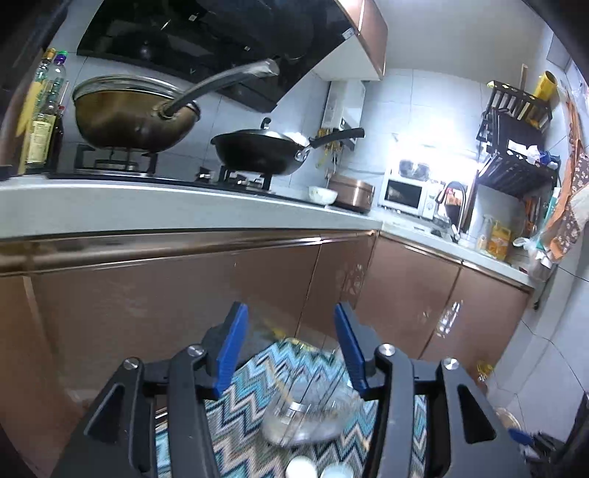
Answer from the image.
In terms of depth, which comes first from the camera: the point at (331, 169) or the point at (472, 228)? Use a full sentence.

Weighing the point at (331, 169) against the point at (472, 228) for camera distance, the nearer is the point at (472, 228).

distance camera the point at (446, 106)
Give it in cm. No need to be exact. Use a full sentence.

From the viewpoint of this photo, the point at (446, 106) is 115 cm away.

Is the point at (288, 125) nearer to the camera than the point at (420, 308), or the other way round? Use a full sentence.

Depth-wise, of the point at (420, 308) and the point at (288, 125), the nearer is the point at (420, 308).

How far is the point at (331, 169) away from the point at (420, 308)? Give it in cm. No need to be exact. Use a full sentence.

The 3D distance between the point at (331, 169) and the point at (420, 308) comes to 117 cm.

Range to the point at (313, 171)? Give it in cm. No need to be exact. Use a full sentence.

The camera sees the point at (313, 171) at a depth of 146 cm.

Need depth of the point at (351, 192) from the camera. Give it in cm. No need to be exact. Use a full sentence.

The distance between the lens and the point at (351, 192) is 138 cm.

